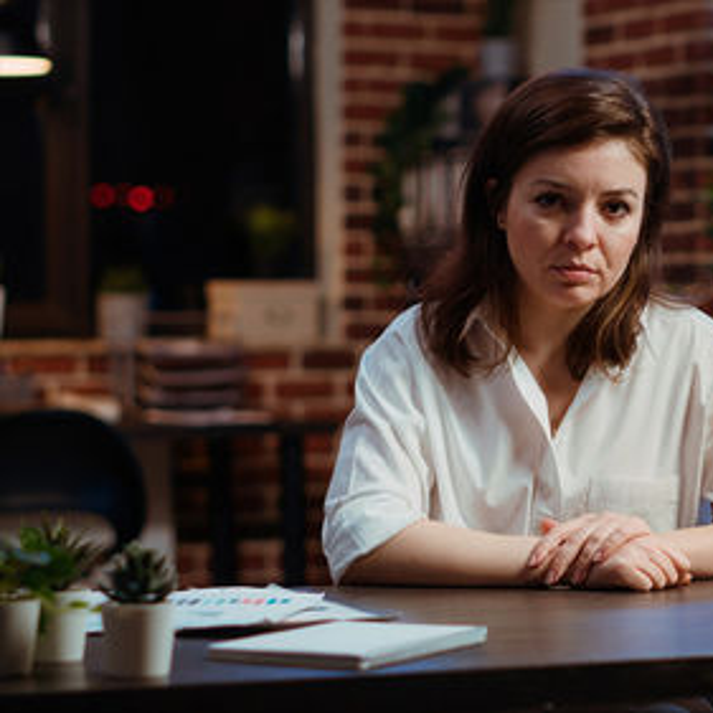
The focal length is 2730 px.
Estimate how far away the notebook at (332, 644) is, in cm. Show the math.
Edges: (209, 646), (479, 644)
True span: about 21.3 cm
Apparent span = sqrt((479 - 209)^2 + (646 - 644)^2) = 270 px
Distance from the camera = focal length * true span / apparent span = 2730 * 21.3 / 270 = 215.4 cm
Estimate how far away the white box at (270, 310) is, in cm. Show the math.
Edges: (206, 314), (321, 314)
True span: about 26.0 cm
Apparent span = 321 - 206 = 115 px
Distance from the camera = focal length * true span / apparent span = 2730 * 26.0 / 115 = 617.2 cm
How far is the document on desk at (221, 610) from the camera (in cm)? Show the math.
Edges: (86, 627), (394, 616)
True span: about 26.7 cm
Apparent span = sqrt((394 - 86)^2 + (627 - 616)^2) = 308 px
Distance from the camera = focal length * true span / apparent span = 2730 * 26.7 / 308 = 236.7 cm
